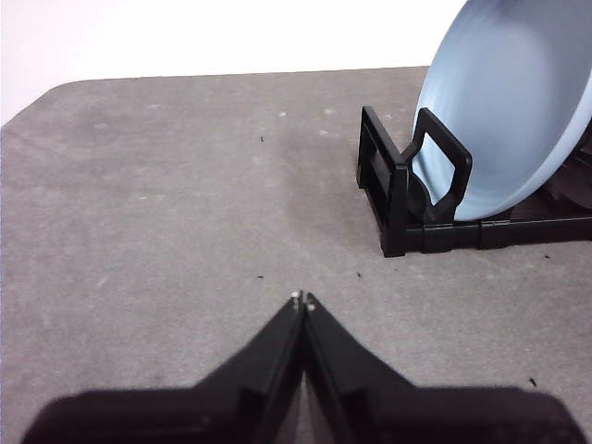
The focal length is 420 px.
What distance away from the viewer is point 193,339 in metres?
0.258

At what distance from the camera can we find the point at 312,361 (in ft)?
0.331

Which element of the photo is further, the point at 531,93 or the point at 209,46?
the point at 209,46

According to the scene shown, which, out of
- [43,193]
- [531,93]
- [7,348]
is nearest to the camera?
[7,348]

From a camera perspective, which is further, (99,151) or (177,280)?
(99,151)

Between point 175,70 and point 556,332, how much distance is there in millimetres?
659

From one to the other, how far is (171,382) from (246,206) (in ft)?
0.586

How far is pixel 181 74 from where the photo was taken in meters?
0.706

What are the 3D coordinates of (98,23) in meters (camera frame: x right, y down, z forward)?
(-0.315, -0.306, 0.649)

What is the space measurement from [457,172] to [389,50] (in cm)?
50.0

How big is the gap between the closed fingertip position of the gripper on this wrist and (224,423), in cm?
7.2

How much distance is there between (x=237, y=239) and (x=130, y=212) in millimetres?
106

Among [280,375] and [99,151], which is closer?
[280,375]

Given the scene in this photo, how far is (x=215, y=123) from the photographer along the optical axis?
0.537m

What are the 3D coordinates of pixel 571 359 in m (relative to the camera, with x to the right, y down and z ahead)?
(0.155, 0.079, 0.243)

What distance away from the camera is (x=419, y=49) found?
73.7 centimetres

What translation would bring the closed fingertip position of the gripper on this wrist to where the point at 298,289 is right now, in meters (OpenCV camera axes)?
(-0.004, 0.017, 0.170)

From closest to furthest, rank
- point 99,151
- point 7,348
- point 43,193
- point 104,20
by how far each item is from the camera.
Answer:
point 7,348 < point 43,193 < point 99,151 < point 104,20

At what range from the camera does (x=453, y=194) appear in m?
0.314

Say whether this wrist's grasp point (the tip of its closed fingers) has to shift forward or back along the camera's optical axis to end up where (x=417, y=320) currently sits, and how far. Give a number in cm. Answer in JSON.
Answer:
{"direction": "forward", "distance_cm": 14.6}

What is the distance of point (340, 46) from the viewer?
0.717 m

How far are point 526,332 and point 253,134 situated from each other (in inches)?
14.21

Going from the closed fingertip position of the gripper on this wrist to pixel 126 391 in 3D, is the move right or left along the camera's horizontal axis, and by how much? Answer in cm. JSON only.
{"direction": "left", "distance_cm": 2.5}

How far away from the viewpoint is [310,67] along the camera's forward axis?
73.0cm

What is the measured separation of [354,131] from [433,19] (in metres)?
0.343

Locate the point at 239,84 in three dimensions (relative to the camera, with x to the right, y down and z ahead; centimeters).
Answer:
(-10.1, -21.8, 66.5)

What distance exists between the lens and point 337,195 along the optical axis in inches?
15.55
